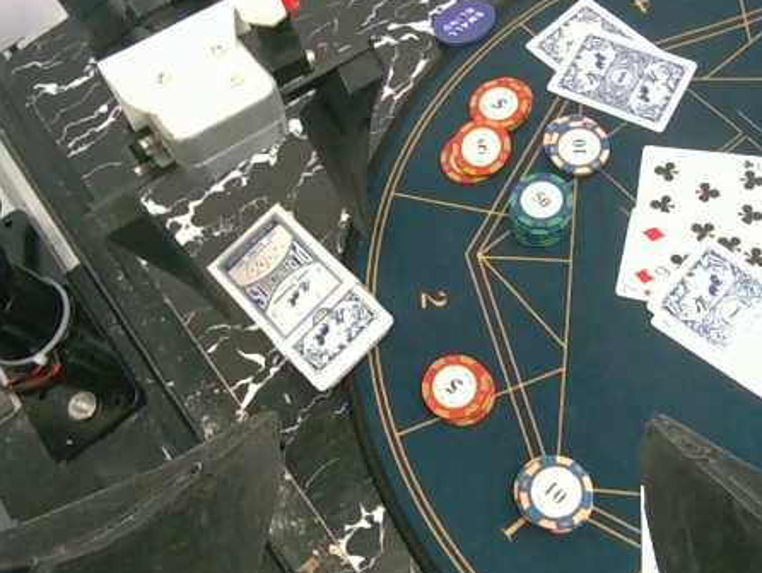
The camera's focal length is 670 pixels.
whats the distance to the blue-backed card located at column 617, row 76 from the gripper fingers
1) 403 mm
2) 185 mm
Answer: 1) 403 mm
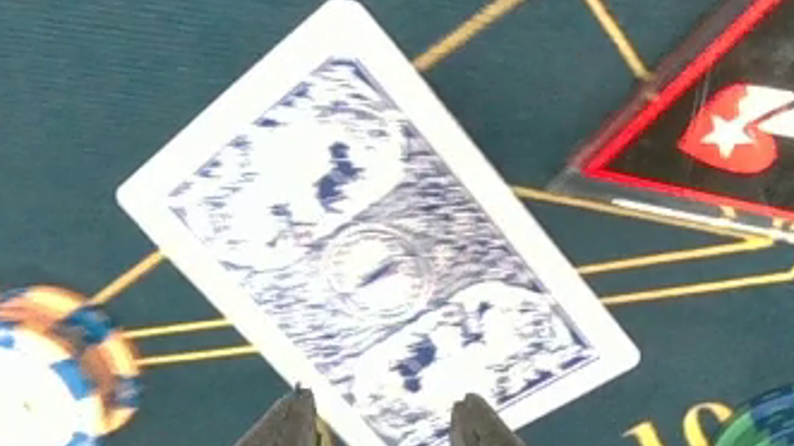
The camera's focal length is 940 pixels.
whats the distance to the blue-backed card located at column 327, row 205 from the gripper fingers
1) 34 mm
2) 49 mm
3) 24 mm
Answer: 2) 49 mm
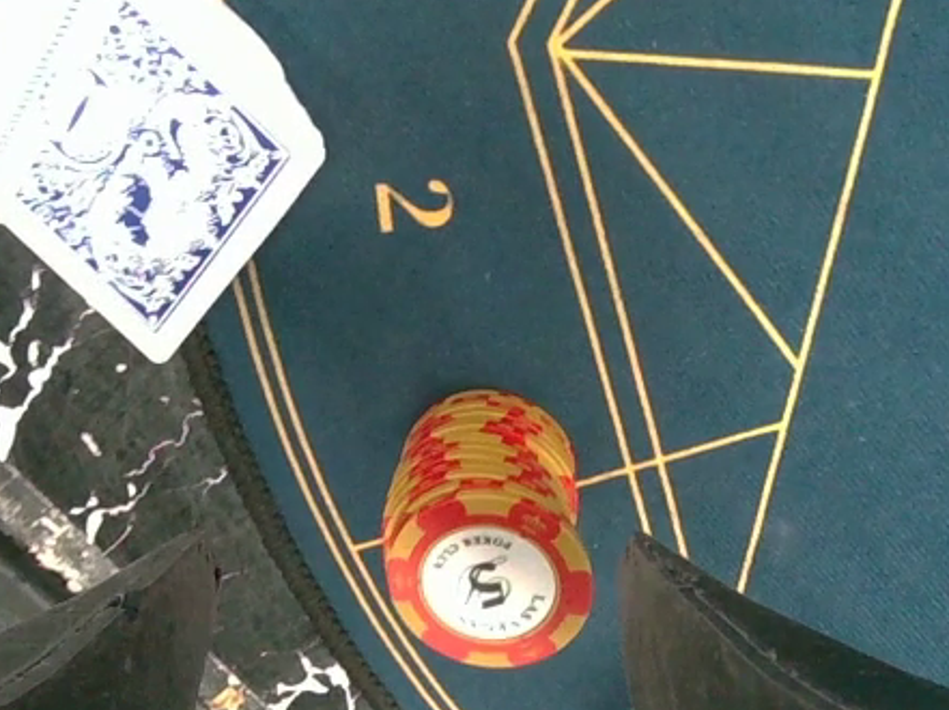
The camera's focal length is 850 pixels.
whats the distance to the blue-backed card deck from the gripper fingers
1) 61 mm
2) 451 mm
3) 231 mm
4) 118 mm
Answer: 4) 118 mm
